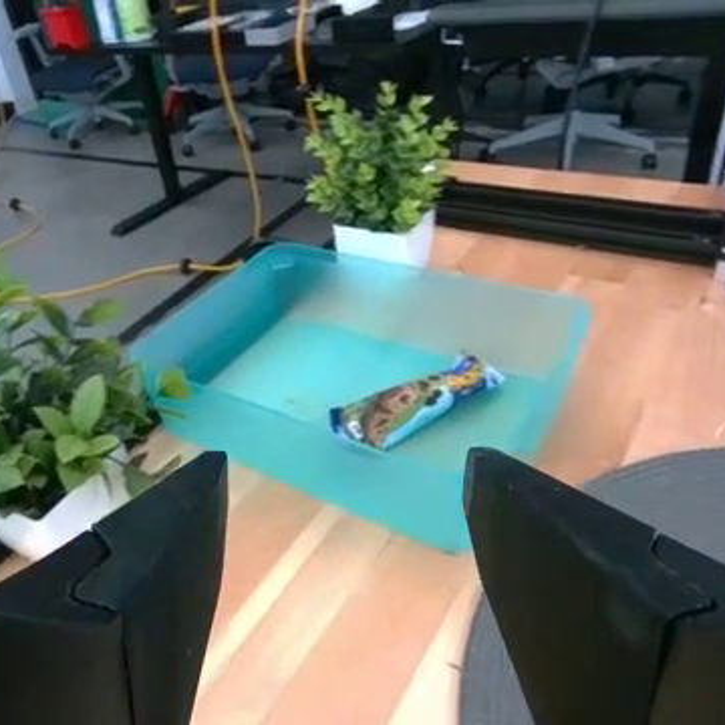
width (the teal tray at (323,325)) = 26.5 centimetres
